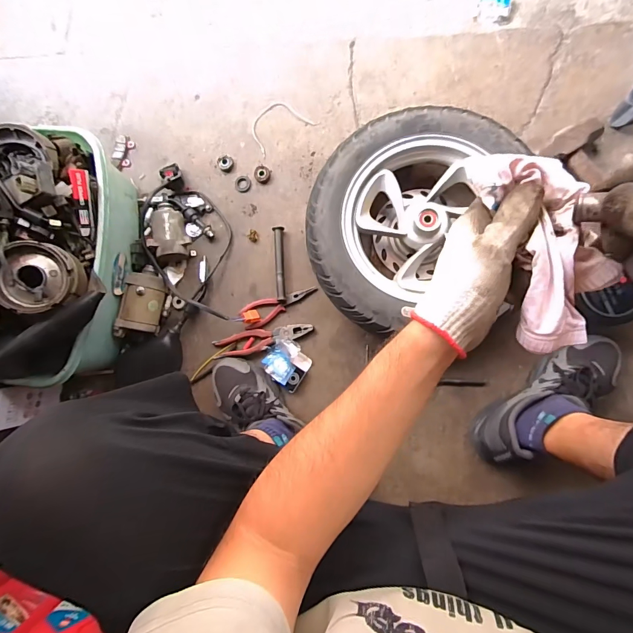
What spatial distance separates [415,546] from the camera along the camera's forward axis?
0.35 m

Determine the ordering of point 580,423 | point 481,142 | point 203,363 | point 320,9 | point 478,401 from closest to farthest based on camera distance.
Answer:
point 580,423
point 481,142
point 478,401
point 203,363
point 320,9

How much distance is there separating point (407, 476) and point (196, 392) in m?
0.42

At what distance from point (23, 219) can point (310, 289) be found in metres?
0.46

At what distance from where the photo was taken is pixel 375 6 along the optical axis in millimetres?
789

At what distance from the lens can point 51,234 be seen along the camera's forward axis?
571 mm

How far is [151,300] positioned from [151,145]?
348 millimetres

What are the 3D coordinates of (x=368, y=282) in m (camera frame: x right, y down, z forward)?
(0.083, -0.054, 0.586)

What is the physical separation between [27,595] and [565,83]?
1.37m

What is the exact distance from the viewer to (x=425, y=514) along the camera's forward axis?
39.5cm

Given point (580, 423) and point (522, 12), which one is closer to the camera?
point (580, 423)

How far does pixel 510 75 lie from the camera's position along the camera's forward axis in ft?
2.35

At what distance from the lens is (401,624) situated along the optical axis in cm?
26.6

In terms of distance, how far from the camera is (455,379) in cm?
65.6

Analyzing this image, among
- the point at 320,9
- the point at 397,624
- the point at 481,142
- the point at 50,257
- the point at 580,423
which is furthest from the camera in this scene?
the point at 320,9

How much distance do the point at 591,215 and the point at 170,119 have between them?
0.79 m

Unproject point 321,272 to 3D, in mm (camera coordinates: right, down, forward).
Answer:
(7, -72, 612)

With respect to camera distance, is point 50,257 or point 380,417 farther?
point 50,257

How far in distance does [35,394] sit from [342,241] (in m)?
0.63

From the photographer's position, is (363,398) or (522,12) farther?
(522,12)

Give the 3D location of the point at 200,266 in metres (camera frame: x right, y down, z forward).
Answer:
(-0.231, -0.100, 0.735)

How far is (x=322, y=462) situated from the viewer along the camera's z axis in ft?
0.97

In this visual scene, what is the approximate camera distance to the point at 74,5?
859mm
